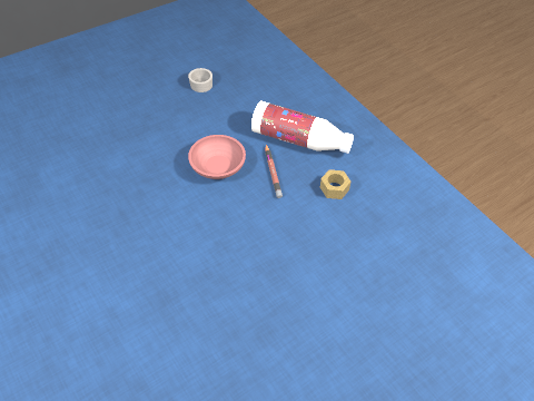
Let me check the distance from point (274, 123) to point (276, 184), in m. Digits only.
0.100
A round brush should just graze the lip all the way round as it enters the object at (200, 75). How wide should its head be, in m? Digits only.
0.033
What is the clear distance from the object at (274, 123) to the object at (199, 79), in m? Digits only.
0.112
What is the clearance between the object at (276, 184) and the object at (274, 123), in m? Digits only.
0.013
